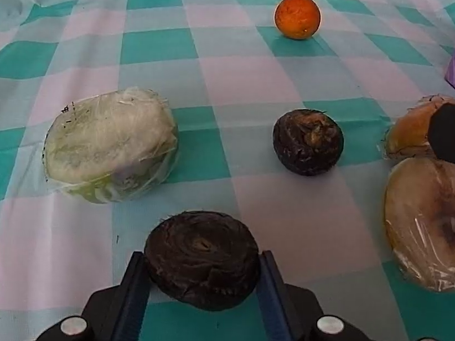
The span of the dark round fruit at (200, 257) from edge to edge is 1.4 inches.
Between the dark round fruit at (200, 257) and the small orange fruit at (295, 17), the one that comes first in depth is the dark round fruit.
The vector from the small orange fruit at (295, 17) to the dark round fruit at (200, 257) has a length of 8.5 inches.
